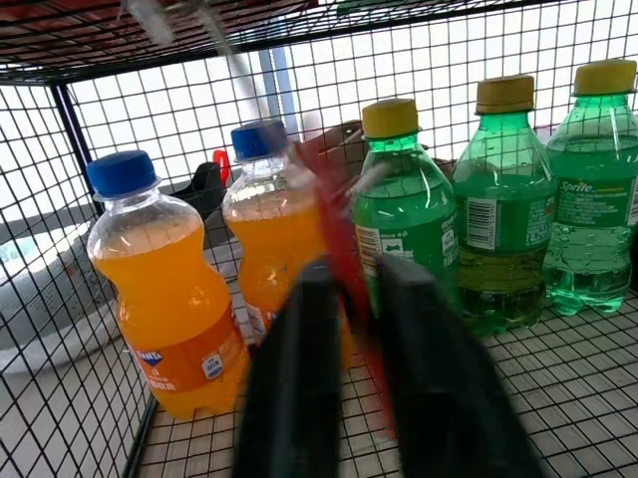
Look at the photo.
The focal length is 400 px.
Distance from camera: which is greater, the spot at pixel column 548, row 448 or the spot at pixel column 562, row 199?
spot at pixel column 562, row 199

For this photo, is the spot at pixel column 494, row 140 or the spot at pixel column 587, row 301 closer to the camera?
spot at pixel column 494, row 140

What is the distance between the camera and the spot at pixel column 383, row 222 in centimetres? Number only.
21.3

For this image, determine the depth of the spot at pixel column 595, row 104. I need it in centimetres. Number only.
23.6

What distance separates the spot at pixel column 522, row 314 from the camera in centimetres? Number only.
26.5

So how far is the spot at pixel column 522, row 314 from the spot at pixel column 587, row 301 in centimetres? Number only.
5.3

